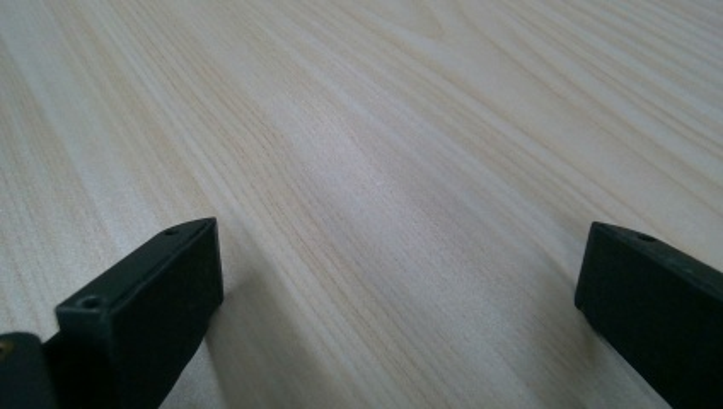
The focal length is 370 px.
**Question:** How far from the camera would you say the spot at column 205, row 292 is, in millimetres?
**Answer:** 76 millimetres

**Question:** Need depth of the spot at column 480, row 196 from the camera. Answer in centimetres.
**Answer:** 11.0 centimetres

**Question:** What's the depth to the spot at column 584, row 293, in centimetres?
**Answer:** 8.8 centimetres

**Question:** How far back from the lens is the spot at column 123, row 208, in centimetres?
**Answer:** 10.9 centimetres

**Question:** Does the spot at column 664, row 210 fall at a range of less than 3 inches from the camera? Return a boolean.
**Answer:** false

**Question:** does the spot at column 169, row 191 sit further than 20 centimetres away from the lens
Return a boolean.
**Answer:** false

